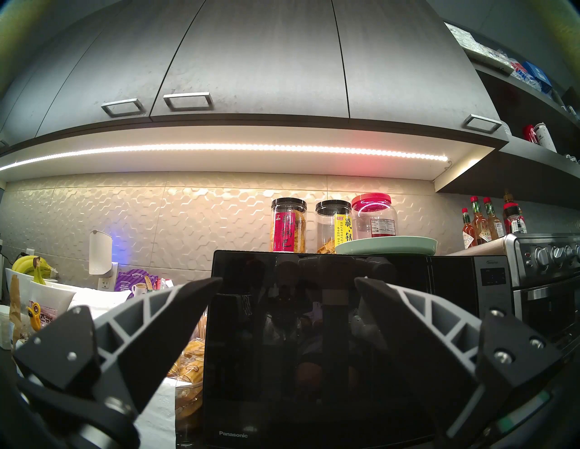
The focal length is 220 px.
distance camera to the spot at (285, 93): 482 mm
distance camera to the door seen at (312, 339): 295 mm
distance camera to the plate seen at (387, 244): 322 mm
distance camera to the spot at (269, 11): 584 mm
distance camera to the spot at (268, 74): 499 mm
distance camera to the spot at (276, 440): 254 mm
